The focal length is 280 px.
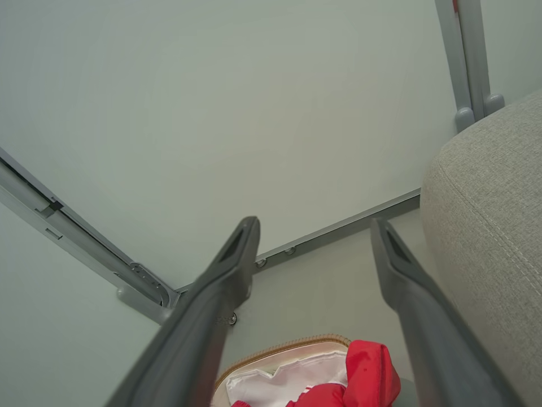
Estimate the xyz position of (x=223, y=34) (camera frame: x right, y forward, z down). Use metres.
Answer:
(-0.085, 0.507, -0.307)

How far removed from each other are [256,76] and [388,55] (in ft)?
0.858

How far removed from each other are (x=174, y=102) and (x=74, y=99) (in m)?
0.196

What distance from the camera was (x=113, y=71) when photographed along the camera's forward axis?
1.814 feet

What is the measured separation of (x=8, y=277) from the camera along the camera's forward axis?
1.841ft

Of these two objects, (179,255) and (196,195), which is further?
(179,255)

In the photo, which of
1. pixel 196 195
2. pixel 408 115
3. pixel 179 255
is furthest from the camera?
pixel 179 255

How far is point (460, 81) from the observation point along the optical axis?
0.517m

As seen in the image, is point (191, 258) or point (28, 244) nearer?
point (28, 244)

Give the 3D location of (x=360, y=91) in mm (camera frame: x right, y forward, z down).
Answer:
(184, 546, -231)

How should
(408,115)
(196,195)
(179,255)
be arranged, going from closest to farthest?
(408,115) < (196,195) < (179,255)

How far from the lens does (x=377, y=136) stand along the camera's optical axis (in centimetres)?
59.3

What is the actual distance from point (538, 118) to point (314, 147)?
41.2 centimetres

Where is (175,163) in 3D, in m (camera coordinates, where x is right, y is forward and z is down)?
(-0.218, 0.667, -0.093)

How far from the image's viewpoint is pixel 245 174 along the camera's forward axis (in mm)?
672

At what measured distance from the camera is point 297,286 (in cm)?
74.6

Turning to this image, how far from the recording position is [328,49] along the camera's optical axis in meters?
0.509

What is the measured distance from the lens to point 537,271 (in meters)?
0.182

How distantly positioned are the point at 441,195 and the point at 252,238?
0.301m

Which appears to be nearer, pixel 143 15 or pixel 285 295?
pixel 143 15

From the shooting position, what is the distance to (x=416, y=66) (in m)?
0.509

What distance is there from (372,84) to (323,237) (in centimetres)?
46.2

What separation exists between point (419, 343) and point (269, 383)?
513 mm
